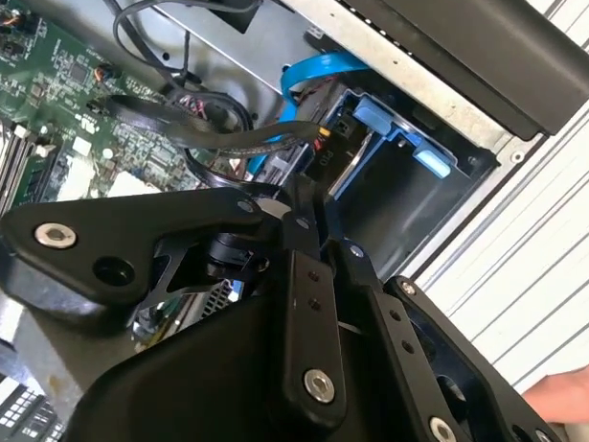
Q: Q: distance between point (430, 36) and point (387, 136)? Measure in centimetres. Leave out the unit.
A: 6.2
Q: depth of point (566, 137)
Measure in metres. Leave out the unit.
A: 0.295
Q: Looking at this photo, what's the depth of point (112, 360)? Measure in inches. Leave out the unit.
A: 2.6
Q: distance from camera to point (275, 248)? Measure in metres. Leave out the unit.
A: 0.110
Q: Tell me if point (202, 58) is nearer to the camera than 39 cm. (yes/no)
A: yes
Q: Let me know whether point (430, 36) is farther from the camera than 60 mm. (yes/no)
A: yes
